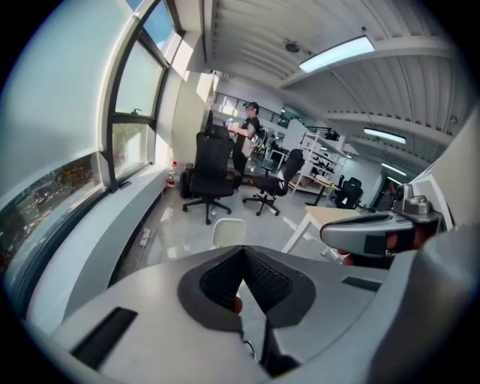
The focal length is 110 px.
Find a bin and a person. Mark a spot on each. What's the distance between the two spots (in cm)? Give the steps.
Bin: at (227, 232), depth ≈ 63.0 cm
Person: at (249, 134), depth ≈ 171.7 cm
Gap across the image ≈ 117.0 cm
Depth gap = 171.7 - 63.0 = 108.7 cm
Straight-line distance = √(gap across the image² + depth gap²) = √(117.0² + 108.7²) = 159.7 cm
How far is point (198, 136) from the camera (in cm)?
129.7
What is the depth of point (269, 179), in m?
1.859
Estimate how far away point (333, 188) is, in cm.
215.6
